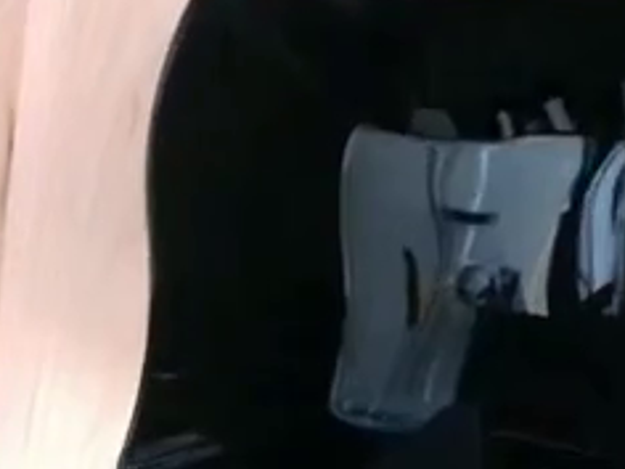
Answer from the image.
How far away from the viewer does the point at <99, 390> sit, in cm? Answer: 18.7 centimeters
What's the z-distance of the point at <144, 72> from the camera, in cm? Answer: 18.5 centimeters
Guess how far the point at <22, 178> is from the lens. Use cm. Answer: 19.8 centimeters
